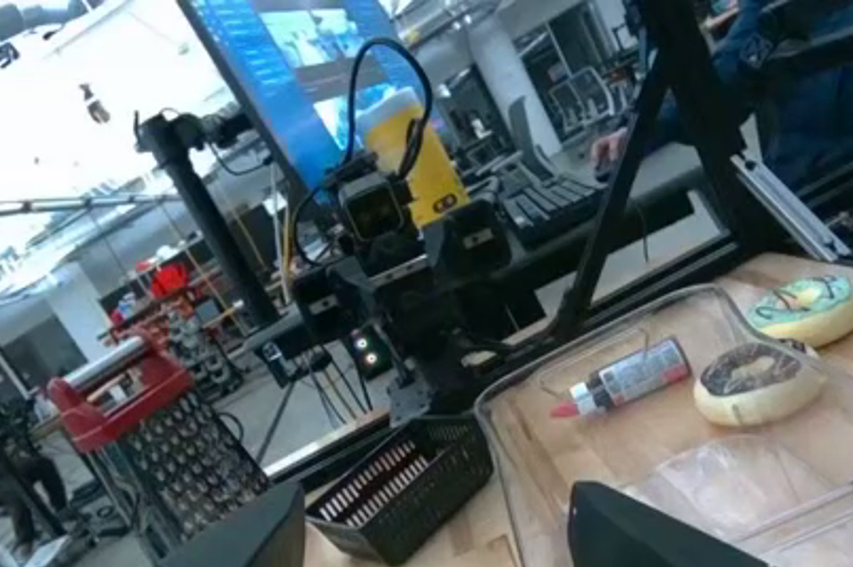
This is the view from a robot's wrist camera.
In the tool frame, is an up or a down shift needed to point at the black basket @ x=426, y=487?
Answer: Down
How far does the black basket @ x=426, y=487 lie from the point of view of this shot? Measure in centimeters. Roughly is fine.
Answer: About 55 cm
